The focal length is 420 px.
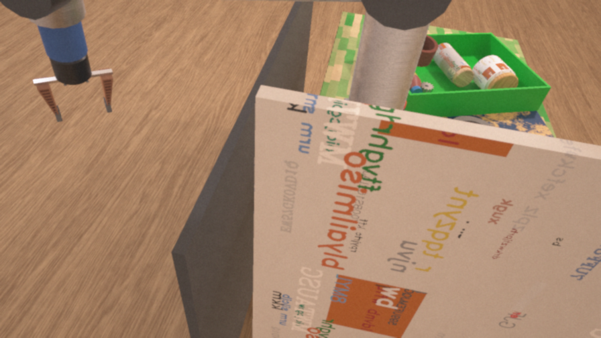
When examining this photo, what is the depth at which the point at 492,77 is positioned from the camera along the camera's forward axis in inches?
43.97

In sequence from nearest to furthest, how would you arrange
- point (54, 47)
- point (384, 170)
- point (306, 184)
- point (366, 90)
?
point (384, 170)
point (306, 184)
point (366, 90)
point (54, 47)

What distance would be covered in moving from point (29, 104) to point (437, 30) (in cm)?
183.0

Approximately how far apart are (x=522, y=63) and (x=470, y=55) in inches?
7.42

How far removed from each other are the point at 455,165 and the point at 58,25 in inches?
22.72

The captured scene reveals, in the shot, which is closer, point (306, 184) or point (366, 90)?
point (306, 184)

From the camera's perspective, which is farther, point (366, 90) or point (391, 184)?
point (366, 90)

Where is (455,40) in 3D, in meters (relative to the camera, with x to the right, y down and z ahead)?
(0.472, -0.392, 1.286)

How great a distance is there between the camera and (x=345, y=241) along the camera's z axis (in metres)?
0.502

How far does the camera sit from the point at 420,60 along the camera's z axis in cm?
115.0

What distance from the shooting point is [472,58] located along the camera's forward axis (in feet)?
4.351

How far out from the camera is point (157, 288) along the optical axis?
1.371 metres

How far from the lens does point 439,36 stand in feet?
4.147

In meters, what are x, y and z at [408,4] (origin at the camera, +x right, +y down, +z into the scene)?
(0.115, -0.175, 0.446)

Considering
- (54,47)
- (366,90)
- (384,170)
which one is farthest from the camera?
(54,47)

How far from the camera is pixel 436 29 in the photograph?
1.466 m

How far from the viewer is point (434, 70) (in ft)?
4.099

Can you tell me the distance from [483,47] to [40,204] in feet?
5.400

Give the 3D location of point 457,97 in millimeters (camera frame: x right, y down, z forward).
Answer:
(391, -178, 1051)

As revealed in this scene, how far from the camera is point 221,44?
8.291 ft

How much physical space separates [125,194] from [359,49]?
1355 mm

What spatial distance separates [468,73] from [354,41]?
14.74 inches
